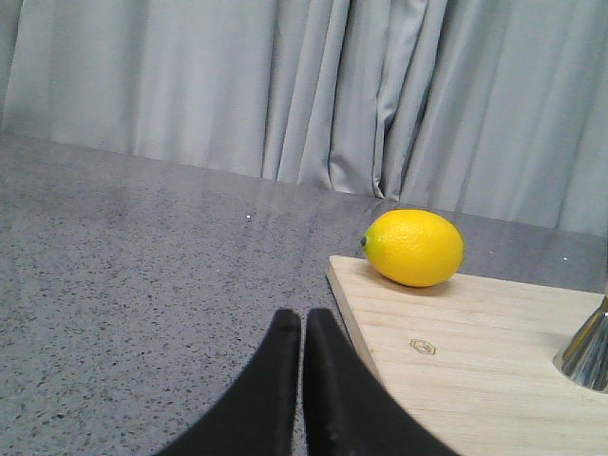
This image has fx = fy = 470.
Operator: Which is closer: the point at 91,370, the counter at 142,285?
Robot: The point at 91,370
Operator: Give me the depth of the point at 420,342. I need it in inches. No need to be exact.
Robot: 12 in
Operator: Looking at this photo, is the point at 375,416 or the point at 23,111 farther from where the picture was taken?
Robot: The point at 23,111
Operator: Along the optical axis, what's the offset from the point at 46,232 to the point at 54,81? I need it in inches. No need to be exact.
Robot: 10 in
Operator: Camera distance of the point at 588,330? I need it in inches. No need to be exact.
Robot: 12 in
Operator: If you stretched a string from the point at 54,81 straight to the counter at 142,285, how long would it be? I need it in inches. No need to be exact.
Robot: 18 in
